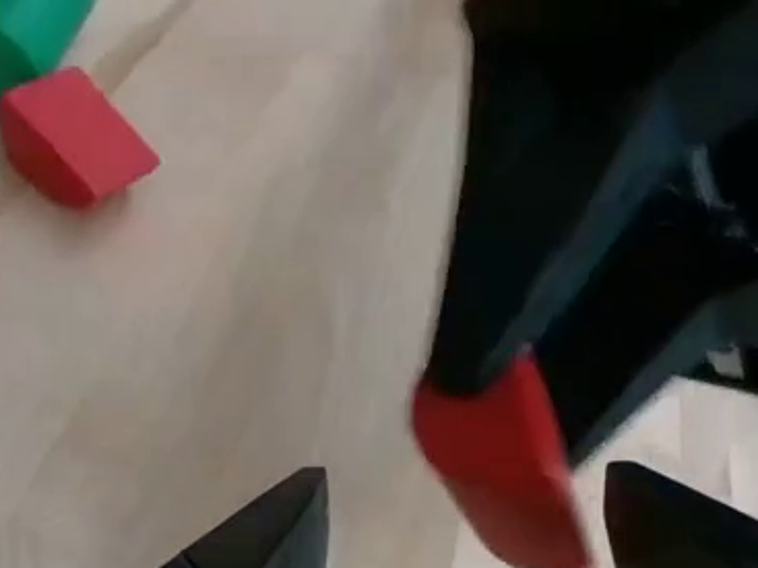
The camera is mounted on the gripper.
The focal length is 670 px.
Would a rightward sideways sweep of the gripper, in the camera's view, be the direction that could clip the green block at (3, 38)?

No

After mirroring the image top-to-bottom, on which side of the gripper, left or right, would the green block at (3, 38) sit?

Left

